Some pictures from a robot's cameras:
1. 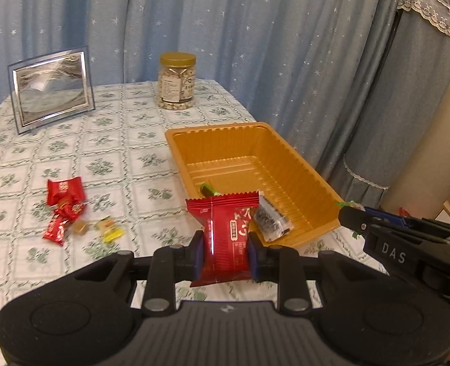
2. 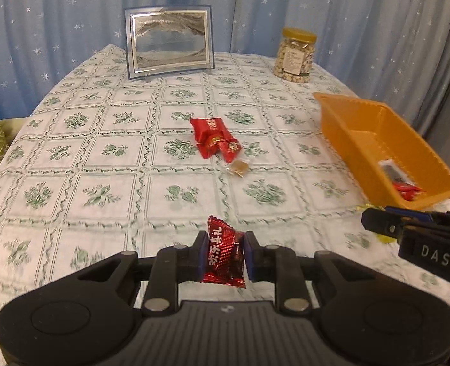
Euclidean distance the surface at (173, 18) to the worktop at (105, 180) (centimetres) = 42.1
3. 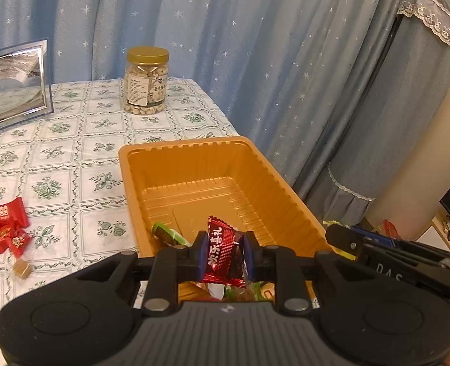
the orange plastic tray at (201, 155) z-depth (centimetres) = 36.8
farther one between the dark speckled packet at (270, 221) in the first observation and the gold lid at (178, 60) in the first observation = gold lid
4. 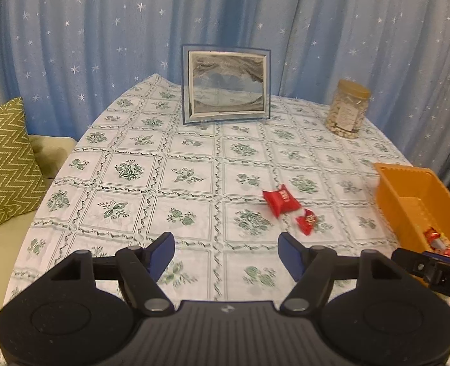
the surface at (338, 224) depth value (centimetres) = 34.6
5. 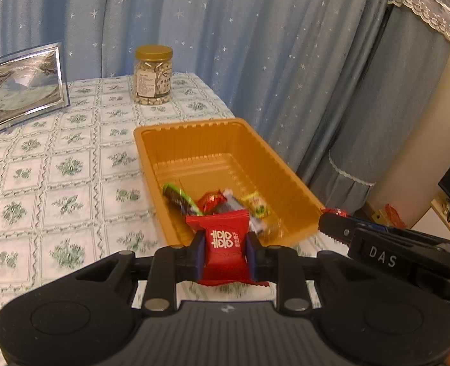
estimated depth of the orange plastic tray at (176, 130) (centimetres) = 40.2
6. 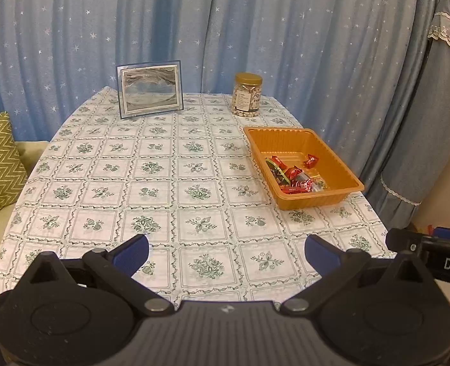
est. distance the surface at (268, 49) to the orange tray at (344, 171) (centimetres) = 68.9
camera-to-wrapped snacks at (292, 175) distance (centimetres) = 52.3
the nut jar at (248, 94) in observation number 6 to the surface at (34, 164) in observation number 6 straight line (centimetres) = 100.5
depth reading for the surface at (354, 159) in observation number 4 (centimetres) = 49.8
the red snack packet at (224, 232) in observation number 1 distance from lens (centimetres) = 14.2
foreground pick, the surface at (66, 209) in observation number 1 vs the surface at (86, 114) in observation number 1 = surface at (66, 209) in observation number 1
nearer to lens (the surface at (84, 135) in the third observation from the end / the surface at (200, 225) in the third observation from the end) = surface at (200, 225) in the third observation from the end
